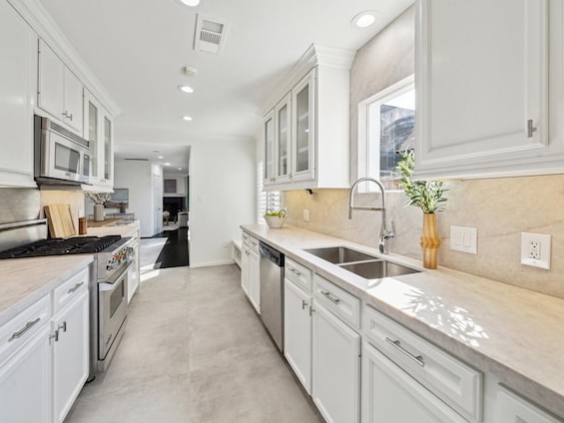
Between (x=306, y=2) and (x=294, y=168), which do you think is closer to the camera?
(x=306, y=2)

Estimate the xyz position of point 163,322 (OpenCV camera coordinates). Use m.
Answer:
(-1.26, 1.18, 2.76)

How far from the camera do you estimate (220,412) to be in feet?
5.30

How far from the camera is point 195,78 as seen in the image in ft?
8.60

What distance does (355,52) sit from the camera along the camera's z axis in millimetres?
2126

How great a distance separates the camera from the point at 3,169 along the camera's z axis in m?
1.40

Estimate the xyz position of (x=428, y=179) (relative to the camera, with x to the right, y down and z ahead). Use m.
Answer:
(0.63, -0.14, 1.12)

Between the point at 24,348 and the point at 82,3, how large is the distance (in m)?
1.94

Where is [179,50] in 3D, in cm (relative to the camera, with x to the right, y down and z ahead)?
(-84, -132, 212)

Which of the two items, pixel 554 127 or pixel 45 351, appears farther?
pixel 45 351

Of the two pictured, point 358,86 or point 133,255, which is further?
point 133,255

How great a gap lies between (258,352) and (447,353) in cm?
181

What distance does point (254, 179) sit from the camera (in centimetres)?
522

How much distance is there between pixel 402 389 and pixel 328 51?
2.26 m

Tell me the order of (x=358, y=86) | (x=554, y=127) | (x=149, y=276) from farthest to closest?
(x=149, y=276), (x=358, y=86), (x=554, y=127)

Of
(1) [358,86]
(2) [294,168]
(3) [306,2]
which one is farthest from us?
(2) [294,168]

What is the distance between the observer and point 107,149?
129 inches

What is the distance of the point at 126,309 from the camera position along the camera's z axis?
96.4 inches

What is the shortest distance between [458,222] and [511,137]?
2.10 ft

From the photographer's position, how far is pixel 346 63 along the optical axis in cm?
217

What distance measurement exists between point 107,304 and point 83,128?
1.66 metres

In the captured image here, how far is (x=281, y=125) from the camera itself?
2892 millimetres

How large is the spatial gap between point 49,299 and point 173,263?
4.03 meters
